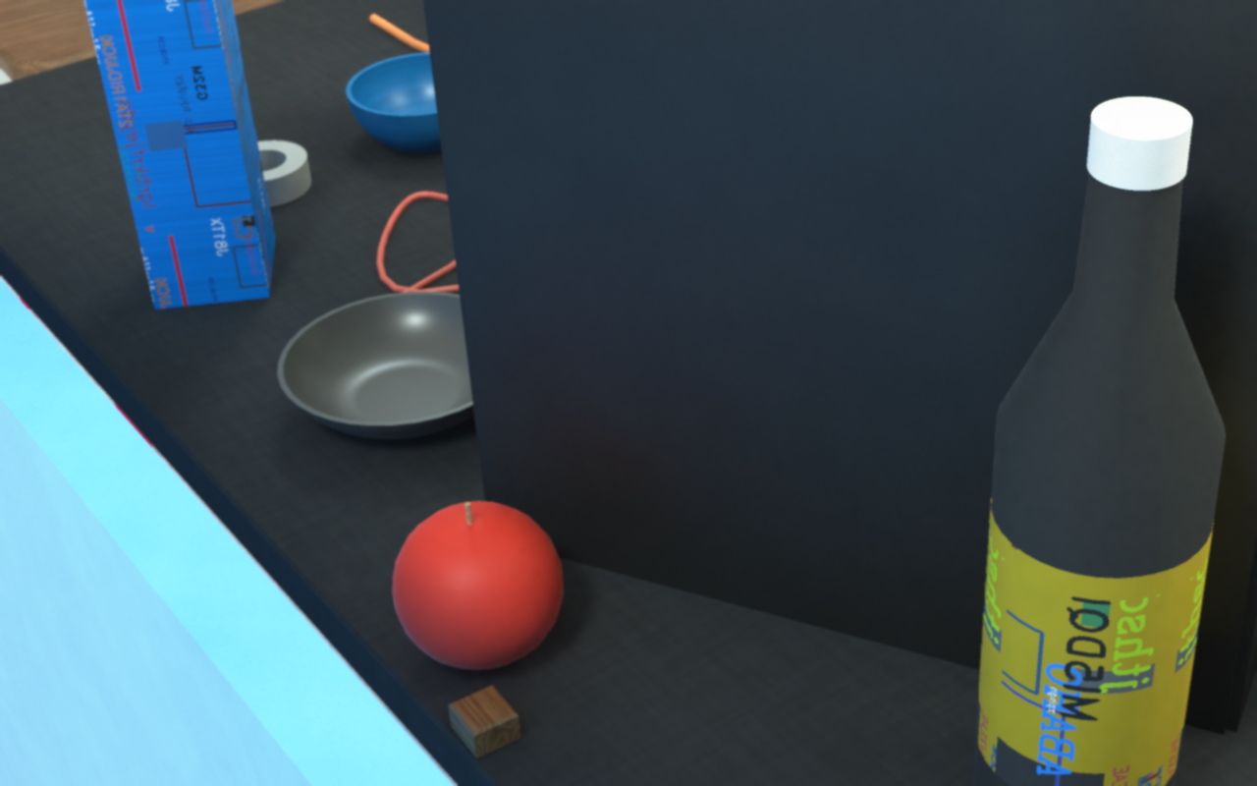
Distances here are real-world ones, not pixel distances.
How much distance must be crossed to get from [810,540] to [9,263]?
0.606 metres

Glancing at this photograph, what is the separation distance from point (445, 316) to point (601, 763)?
1.124ft

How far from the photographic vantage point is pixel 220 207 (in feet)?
3.542

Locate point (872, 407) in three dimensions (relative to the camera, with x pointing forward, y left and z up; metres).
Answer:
(0.767, -0.099, -0.006)

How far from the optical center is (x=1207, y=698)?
0.770m

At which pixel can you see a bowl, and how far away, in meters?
(382,366), 1.039 meters

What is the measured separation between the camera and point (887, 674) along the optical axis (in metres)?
0.818

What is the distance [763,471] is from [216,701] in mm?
457

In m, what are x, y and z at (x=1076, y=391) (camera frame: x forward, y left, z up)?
(0.612, -0.145, 0.000)

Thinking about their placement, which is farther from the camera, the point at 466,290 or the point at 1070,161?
the point at 466,290

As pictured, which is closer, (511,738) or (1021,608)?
(1021,608)

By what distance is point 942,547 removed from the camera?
0.790 m

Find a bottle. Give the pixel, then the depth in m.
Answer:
[1103, 493], 0.614 m

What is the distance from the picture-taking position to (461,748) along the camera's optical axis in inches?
31.36

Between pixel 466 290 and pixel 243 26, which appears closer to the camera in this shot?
pixel 466 290

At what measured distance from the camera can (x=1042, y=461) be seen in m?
0.622

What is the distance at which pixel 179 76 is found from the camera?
1033 millimetres

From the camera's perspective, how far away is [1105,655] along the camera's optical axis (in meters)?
0.651

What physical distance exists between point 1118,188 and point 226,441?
557mm
